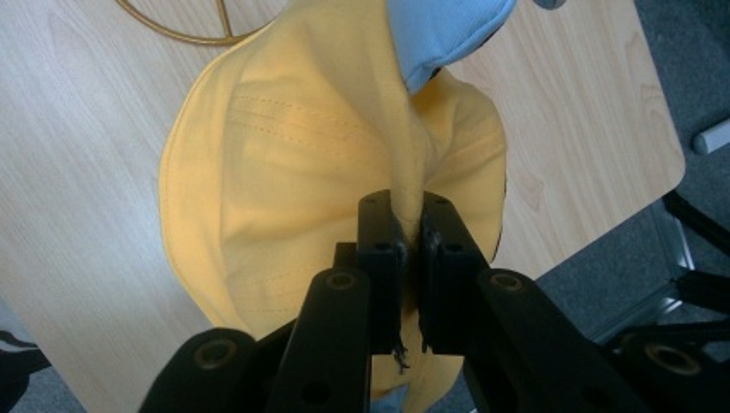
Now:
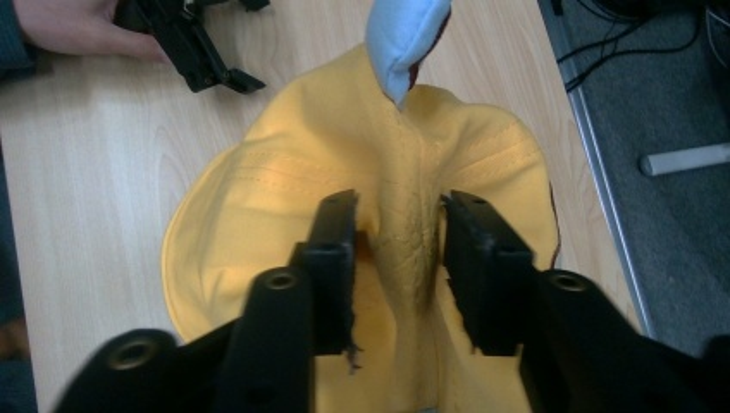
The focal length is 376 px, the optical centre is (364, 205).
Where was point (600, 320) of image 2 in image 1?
on the gripper
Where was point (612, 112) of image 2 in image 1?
out of view
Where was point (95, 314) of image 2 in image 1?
out of view
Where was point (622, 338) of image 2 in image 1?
on the gripper
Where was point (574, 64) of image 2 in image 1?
out of view
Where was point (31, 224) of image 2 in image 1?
out of view
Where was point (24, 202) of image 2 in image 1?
out of view
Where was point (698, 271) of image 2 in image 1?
[689, 23]
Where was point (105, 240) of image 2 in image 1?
out of view
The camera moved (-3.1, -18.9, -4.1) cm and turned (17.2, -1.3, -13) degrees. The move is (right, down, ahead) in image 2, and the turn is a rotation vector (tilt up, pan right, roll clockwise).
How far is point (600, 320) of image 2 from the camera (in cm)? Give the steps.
Match in image 1: it moves with the camera, so can't triangulate
Depth by eye ≈ 6.0 cm
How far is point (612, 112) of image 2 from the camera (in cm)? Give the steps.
Match in image 1: out of view, so can't triangulate
Depth by eye ≈ 129.2 cm
